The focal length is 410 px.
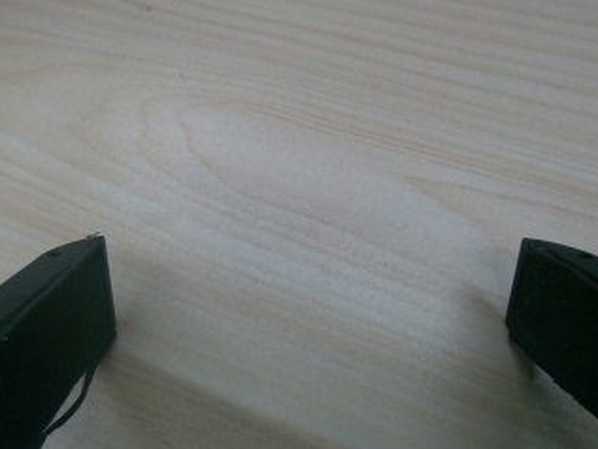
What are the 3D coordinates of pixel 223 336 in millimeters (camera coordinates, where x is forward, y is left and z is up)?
(95, 18, -26)

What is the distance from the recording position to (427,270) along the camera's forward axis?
0.105 meters

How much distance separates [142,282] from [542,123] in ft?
0.410

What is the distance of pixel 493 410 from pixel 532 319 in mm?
25

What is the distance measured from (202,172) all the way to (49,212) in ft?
0.140

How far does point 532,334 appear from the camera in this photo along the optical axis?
0.081 metres

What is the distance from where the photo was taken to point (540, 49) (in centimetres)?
14.4

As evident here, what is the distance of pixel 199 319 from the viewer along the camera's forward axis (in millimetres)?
96

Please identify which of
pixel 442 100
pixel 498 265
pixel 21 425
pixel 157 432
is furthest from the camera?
pixel 442 100

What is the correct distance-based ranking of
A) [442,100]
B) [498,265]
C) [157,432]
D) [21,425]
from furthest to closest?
[442,100] → [498,265] → [157,432] → [21,425]

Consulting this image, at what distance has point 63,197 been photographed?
0.109m

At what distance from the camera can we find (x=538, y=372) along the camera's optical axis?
9.6 centimetres

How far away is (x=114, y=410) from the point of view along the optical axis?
8.6 cm

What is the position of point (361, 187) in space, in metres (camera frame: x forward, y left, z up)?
(0.115, -0.017, 0.010)

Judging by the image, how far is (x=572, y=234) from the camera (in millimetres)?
113

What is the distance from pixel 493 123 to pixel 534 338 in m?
0.072

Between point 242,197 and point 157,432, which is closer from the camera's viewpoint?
point 157,432

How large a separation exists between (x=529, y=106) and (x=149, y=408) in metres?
0.137

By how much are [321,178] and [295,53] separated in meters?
0.050

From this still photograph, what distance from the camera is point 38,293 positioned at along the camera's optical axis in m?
0.058

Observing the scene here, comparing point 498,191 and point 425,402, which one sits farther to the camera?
point 498,191

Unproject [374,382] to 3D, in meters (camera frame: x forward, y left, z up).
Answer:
(0.092, -0.017, -0.035)
